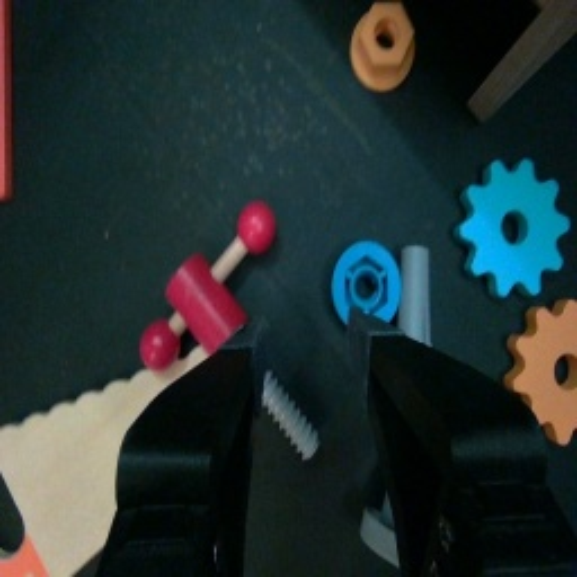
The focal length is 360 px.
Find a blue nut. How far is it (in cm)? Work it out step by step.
Position in the image: (361, 280)
Endpoints: (332, 282), (400, 282)
Size in pixels = 400 - 332 = 68 px
Actual size ≈ 3.4 cm
Distance = focal length × actual size / size in pixels = 360 × 3.4 / 68 = 18.0 cm
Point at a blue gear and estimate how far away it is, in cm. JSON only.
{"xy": [517, 219], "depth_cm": 18.7}
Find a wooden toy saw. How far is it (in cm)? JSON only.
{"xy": [91, 463], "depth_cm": 19.3}
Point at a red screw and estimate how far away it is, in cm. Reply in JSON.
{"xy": [208, 294], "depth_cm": 18.0}
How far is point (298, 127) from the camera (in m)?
0.20
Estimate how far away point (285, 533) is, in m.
0.19
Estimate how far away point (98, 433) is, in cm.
19.4
